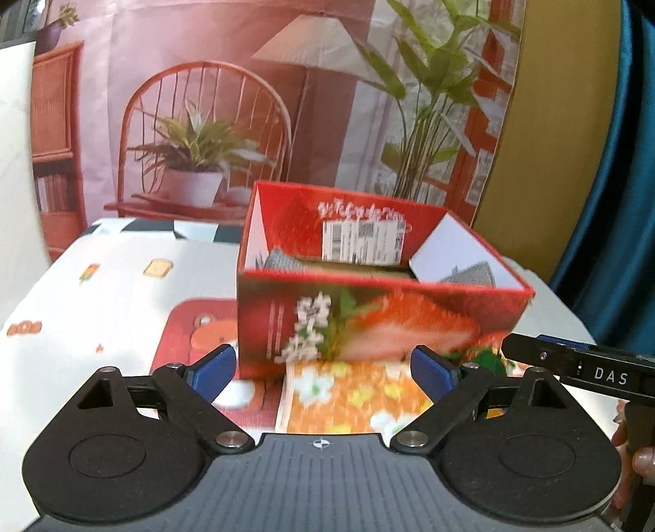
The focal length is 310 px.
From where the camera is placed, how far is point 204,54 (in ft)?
1.584

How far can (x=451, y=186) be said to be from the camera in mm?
702

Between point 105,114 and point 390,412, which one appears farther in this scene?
point 105,114

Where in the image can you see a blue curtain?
(614, 204)

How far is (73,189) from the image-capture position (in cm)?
59.3

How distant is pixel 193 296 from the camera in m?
0.375

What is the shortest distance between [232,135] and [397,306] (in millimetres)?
539

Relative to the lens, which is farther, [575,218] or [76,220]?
[76,220]

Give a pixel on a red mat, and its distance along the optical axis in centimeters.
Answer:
(192,339), 31.4 centimeters

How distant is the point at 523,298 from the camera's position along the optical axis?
0.899ft

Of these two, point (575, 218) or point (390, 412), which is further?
point (575, 218)

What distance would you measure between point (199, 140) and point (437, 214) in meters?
0.513

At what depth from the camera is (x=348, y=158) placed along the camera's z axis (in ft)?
2.161

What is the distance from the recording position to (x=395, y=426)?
22.2 cm

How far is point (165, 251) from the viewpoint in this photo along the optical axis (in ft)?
1.479

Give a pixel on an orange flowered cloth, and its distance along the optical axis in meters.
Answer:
(351, 397), 0.244 meters

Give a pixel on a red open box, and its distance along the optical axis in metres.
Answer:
(380,315), 0.255 metres

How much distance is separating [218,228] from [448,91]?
0.591 metres

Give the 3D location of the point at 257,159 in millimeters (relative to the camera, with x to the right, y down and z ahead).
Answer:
(-140, -252, 635)

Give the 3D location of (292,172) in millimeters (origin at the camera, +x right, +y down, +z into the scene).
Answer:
(-64, -228, 664)

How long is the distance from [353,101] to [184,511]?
0.688 meters
